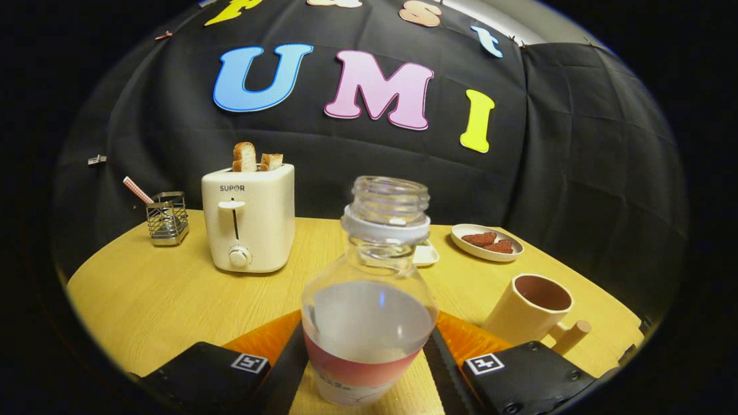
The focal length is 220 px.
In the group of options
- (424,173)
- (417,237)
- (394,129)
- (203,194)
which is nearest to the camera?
(417,237)

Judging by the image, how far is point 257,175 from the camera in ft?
0.775

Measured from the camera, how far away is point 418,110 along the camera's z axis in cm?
66.3

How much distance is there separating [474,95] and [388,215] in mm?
944

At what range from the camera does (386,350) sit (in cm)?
7.4

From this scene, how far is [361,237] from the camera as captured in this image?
8.2cm

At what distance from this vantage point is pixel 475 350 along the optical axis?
0.074m

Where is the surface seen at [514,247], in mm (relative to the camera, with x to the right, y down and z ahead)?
(381, 113, 474)

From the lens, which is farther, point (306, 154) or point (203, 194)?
point (306, 154)

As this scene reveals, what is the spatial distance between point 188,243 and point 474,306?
0.502m

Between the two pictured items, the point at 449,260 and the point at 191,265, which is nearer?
the point at 191,265

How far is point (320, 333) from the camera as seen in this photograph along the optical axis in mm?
79

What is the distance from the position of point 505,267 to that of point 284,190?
1.491 feet

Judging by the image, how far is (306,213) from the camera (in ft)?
2.112

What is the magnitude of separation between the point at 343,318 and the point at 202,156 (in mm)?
676

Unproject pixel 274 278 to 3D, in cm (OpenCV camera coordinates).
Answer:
(-13.5, 11.2, 27.4)

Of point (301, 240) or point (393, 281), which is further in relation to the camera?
point (301, 240)

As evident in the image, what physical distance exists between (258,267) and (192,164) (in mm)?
503

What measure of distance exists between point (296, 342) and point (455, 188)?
32.08 inches

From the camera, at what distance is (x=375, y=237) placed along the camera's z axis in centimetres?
8.0

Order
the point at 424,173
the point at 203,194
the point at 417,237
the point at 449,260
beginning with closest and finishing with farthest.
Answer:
the point at 417,237 → the point at 203,194 → the point at 449,260 → the point at 424,173

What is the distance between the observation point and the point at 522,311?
0.431ft

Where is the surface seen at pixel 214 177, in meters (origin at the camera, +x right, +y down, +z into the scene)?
(-0.188, -0.045, 0.218)
